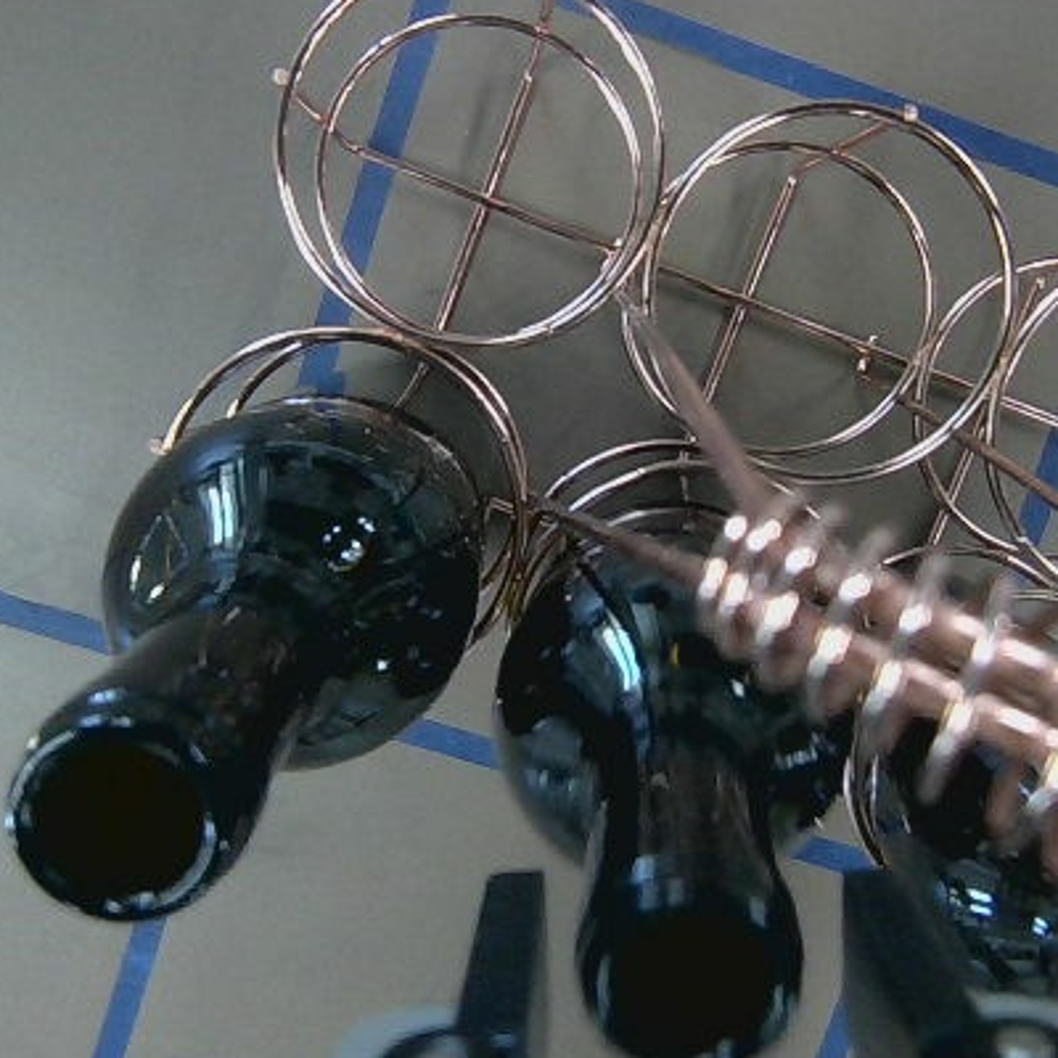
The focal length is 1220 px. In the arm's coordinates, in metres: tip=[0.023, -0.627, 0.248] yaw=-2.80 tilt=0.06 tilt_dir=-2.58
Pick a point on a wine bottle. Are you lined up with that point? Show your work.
Wine bottle: pixel (292, 554)
Where the gripper would land: (693, 945)
Offset right in the picture ≈ -0.061 m
Offset up in the picture ≈ 0.045 m
Picture right, in the arm's axes = (cos(yaw), sin(yaw)) = (cos(-2.80), sin(-2.80)) = (-0.942, -0.335)
Picture up, in the arm's axes = (-sin(yaw), cos(yaw)) = (0.335, -0.942)
Move = offset right × picture right + offset up × picture up = -0.061 × (-0.942, -0.335) + 0.045 × (0.335, -0.942) = (0.073, -0.022) m
New position = tip + move = (0.023, -0.627) + (0.073, -0.022) = (0.096, -0.649) m
Length of the move = √(0.073² + (-0.022)²) = 0.076 m
Lined up (within 0.02 m)? 0.076 ≥ 0.02, so no
